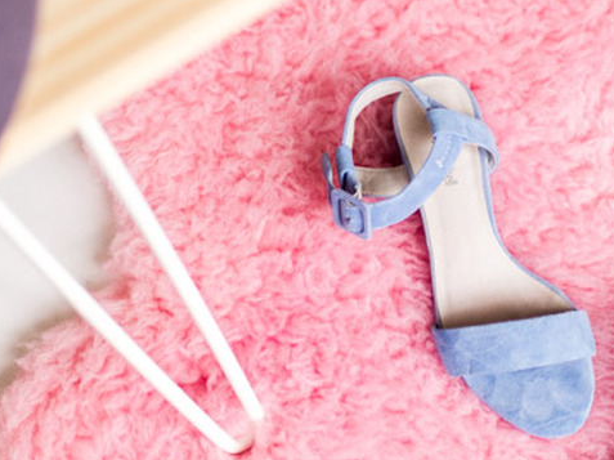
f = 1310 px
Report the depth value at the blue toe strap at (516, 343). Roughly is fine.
Maybe 0.74 metres.
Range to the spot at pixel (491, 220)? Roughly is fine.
It's 0.77 metres away.
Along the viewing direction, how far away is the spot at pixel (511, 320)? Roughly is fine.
0.76 metres from the camera.
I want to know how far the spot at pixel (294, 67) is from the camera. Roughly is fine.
0.80 metres.
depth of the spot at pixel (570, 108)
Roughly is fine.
It's 0.80 metres away.
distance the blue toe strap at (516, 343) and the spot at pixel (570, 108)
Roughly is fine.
My estimate is 0.16 metres.
